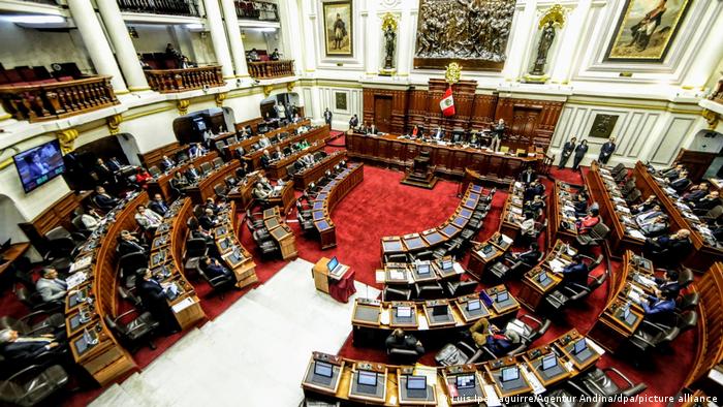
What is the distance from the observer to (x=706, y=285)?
6316mm

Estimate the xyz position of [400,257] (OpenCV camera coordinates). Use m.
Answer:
(1.05, 1.48, 7.80)

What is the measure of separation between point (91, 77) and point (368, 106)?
42.2ft

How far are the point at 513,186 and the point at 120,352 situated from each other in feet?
40.6

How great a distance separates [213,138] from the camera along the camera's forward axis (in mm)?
14000

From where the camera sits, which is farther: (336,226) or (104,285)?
(336,226)

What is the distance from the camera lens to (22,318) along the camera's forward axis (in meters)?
6.05

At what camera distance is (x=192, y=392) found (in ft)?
17.0

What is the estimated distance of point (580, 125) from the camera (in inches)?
543

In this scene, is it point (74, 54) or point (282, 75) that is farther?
point (282, 75)

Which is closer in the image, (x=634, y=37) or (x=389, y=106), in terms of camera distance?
(x=634, y=37)

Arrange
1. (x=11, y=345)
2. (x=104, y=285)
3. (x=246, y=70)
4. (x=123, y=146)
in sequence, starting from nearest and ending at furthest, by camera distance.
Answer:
(x=11, y=345) < (x=104, y=285) < (x=123, y=146) < (x=246, y=70)

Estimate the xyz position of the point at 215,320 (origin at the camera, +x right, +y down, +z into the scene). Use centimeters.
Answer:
(-339, 272, 664)

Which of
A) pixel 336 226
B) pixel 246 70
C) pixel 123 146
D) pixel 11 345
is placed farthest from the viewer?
pixel 246 70

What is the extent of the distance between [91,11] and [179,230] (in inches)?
308

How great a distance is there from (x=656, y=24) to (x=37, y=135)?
2150cm

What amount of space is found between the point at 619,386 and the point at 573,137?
1176 cm

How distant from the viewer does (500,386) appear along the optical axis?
176 inches

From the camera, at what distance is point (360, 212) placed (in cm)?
1116

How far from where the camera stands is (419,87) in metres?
16.5

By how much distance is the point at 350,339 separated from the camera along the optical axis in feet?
20.5

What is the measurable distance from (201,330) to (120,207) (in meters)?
5.61

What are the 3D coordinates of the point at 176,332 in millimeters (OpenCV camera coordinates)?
(-4084, 2833, 6316)
